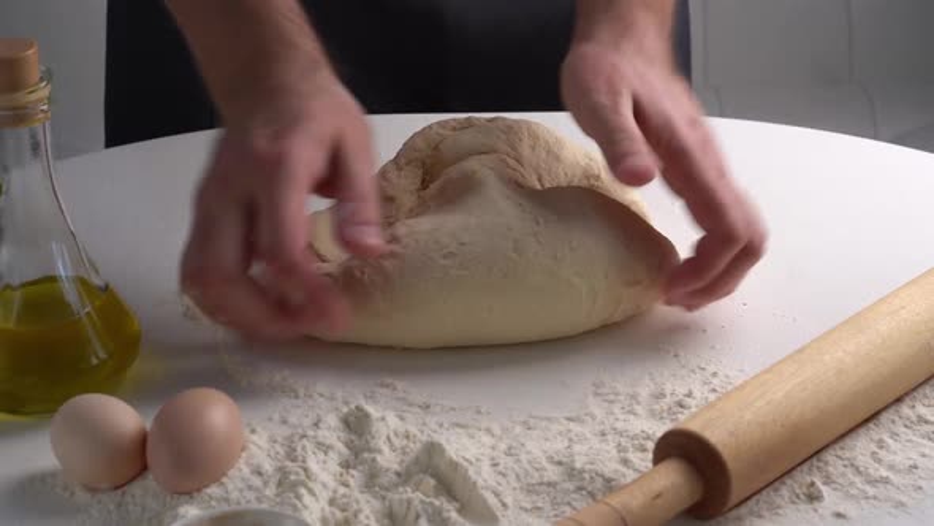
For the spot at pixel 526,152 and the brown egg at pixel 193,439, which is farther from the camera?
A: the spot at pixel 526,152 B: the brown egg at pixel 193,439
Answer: A
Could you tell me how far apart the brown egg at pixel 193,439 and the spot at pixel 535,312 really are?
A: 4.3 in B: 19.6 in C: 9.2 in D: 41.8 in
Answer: C
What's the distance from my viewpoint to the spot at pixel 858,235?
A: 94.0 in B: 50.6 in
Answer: B
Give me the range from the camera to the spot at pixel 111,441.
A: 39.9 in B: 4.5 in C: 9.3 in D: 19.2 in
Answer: A
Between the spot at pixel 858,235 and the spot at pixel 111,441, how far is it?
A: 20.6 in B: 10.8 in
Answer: A
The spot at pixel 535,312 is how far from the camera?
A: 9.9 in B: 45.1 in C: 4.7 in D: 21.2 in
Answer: B
